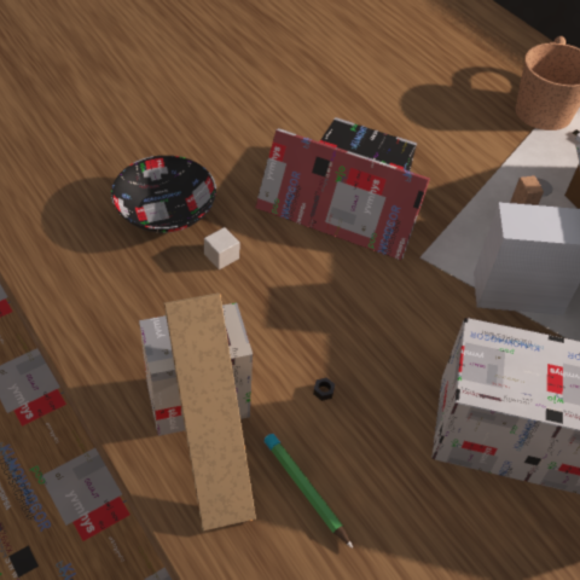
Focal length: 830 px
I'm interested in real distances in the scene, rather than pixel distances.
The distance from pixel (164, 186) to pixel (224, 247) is 11.6 centimetres.
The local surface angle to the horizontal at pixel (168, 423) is 90°.
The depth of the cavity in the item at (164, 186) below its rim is 2.7 centimetres.
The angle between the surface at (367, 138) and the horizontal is 0°.
